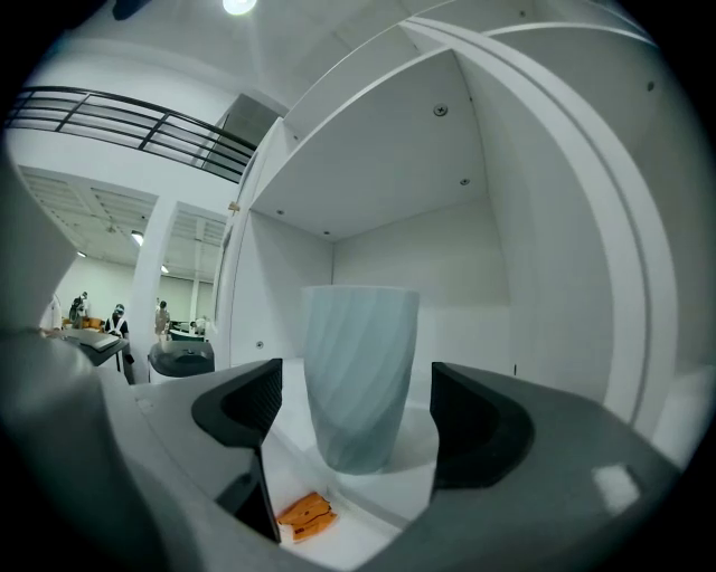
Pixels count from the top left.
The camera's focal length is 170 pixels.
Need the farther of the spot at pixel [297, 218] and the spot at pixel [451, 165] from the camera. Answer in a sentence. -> Comparing the spot at pixel [451, 165] and the spot at pixel [297, 218], the more distant object is the spot at pixel [297, 218].
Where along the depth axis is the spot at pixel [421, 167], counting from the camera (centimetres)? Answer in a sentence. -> The spot at pixel [421, 167] appears at a camera distance of 19.3 cm.
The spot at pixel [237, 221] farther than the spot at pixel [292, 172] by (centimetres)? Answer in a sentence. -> The distance from the camera to the spot at pixel [237, 221] exceeds that to the spot at pixel [292, 172] by 7.7 cm.
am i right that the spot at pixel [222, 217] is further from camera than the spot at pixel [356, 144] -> Yes.
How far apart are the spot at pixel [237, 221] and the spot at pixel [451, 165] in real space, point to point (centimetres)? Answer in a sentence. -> As the crow flies, the spot at pixel [237, 221] to the spot at pixel [451, 165] is 37.8 cm.
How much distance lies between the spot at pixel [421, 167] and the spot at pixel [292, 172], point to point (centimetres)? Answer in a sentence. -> In the real scene, the spot at pixel [421, 167] and the spot at pixel [292, 172] are separated by 17.9 cm, point to point.
